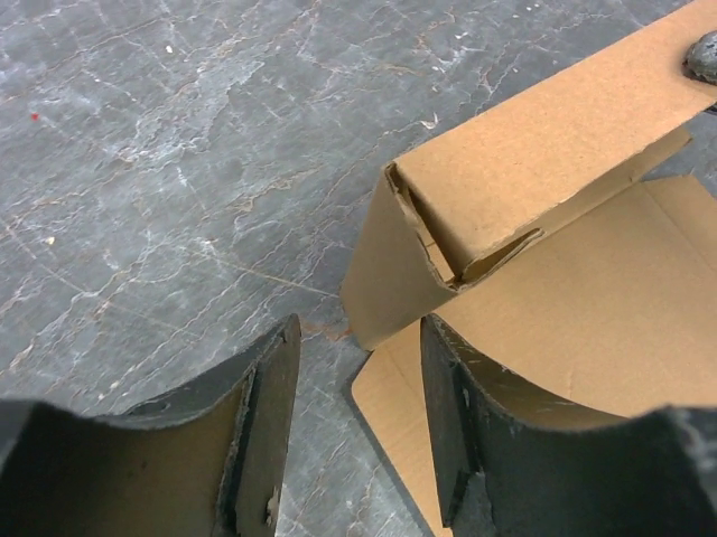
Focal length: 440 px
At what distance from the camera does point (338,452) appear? Around 202 mm.
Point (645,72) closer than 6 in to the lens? Yep.
